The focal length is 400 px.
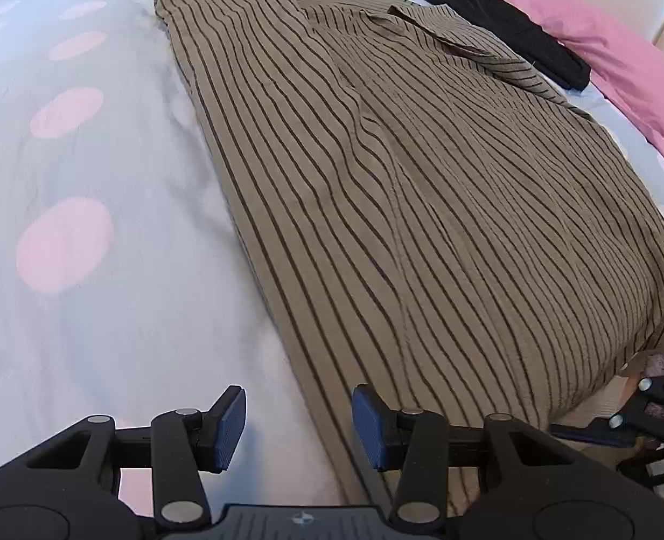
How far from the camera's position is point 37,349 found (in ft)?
0.57

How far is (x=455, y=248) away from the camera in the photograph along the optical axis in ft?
0.85

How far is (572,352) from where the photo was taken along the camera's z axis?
0.25m

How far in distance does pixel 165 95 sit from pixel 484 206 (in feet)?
0.91

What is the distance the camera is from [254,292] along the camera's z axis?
21.8 centimetres

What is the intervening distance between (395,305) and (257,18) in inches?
14.21

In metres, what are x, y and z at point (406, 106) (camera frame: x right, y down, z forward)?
(0.067, -0.144, 0.332)

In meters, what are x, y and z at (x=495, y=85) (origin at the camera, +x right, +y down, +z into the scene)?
(0.196, -0.221, 0.416)

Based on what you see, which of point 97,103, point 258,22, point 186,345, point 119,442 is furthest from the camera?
point 258,22

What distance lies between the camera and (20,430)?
5.87 inches

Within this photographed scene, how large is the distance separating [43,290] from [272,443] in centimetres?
15.9

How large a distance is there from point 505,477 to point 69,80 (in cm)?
43.7

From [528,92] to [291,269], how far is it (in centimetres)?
40.3

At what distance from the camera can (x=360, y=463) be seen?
0.575 ft

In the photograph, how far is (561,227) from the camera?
0.29m

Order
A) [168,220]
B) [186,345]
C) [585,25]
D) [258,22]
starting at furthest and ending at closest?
[585,25]
[258,22]
[168,220]
[186,345]

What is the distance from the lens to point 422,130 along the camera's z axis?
31.9 centimetres

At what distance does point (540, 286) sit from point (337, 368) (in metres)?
0.17

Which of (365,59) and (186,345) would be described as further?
(365,59)

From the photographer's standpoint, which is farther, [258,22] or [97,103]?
[258,22]

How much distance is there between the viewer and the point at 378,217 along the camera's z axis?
9.93 inches

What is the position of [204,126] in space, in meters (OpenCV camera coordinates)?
(-0.090, -0.106, 0.270)
